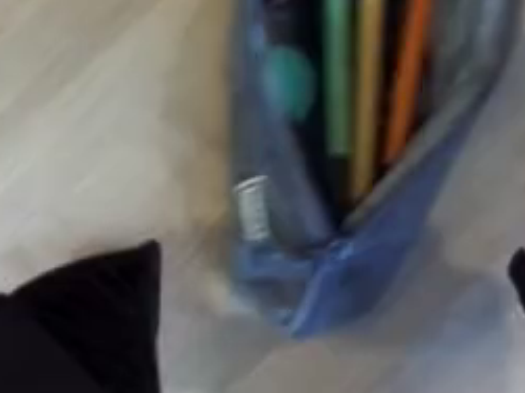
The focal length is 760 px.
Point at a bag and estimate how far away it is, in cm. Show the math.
Position in the image: (312, 262)
Edge pixels: (233, 87), (468, 130)
Apparent size = √((468 − 233)² + (130 − 87)²) = 239 px
True size ≈ 10.6 cm
Depth = focal length × true size / apparent size = 760 × 10.6 / 239 = 33.7 cm
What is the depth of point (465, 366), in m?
0.394
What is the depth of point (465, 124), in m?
0.335
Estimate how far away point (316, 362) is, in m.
0.401
